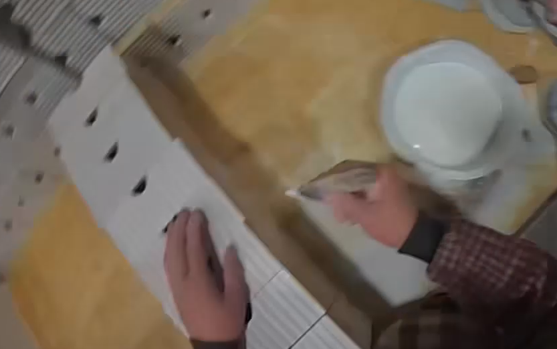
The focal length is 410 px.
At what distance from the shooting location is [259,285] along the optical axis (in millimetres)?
416

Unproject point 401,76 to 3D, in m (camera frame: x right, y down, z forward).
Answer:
(0.167, -0.139, 0.549)

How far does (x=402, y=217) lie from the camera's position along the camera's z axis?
0.355 m

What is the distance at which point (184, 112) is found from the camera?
24.74 inches

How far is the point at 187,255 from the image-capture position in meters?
0.410

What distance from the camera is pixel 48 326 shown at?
672 millimetres

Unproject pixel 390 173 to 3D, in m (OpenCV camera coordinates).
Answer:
(0.101, -0.002, 0.363)

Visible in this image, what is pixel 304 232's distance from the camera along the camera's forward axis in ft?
1.861

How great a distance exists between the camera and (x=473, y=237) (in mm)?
334

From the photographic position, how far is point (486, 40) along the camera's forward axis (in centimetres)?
57.7

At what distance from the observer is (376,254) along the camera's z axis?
1.953 ft

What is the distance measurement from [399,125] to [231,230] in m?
0.286

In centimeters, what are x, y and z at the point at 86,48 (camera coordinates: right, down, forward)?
(-28.8, -17.8, 53.0)

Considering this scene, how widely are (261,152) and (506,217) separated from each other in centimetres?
38.2
